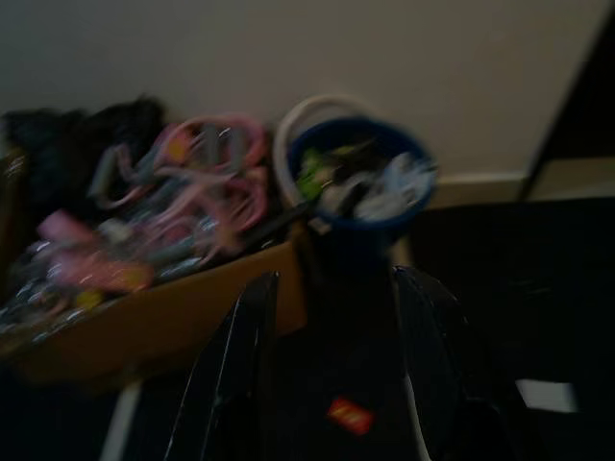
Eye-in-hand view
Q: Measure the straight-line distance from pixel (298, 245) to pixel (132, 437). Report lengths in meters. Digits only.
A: 0.532
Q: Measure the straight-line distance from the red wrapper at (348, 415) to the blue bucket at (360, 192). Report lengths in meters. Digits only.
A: 0.445
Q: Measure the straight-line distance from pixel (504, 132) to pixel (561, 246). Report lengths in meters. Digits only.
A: 0.328
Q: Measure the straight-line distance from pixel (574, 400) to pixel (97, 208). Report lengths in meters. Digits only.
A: 0.984
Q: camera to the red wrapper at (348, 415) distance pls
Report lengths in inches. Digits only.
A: 30.4
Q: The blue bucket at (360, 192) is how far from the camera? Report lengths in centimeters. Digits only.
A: 77.8
